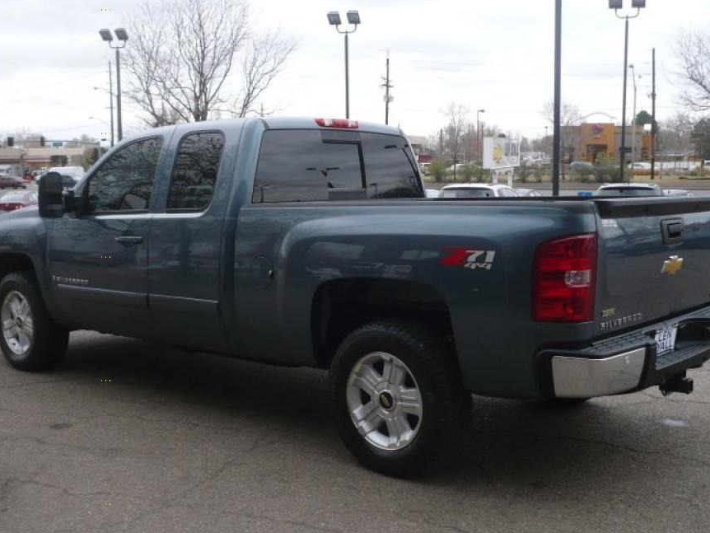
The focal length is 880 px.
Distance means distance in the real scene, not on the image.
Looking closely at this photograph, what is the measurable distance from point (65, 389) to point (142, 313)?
3.85 ft

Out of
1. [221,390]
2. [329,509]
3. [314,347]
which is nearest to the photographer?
[329,509]

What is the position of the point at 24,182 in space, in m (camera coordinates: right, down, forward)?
(-29.59, -7.51, 79.28)

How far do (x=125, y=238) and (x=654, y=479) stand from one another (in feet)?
12.3

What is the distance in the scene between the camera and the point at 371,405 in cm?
483

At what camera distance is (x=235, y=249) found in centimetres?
542

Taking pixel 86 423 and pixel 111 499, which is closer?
pixel 111 499

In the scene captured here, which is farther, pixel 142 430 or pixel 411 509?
pixel 142 430

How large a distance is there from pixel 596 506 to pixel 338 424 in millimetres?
1453

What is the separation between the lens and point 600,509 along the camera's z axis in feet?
14.1

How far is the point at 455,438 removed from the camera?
179 inches

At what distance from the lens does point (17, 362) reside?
24.0ft

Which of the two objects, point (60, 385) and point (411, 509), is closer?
point (411, 509)

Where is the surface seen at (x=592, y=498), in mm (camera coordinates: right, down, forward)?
(1200, 1172, 4430)

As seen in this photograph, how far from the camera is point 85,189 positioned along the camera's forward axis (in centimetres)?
672

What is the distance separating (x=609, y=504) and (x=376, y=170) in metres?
3.03

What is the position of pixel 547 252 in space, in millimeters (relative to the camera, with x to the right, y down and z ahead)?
(887, -64, 4069)

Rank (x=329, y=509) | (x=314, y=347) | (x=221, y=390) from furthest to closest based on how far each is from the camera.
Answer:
1. (x=221, y=390)
2. (x=314, y=347)
3. (x=329, y=509)

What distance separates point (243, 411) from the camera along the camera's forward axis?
6.14 meters

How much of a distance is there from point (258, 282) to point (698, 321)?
8.32 feet

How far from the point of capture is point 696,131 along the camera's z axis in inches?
1392

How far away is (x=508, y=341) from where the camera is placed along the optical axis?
4210mm

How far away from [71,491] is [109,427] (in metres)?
1.19
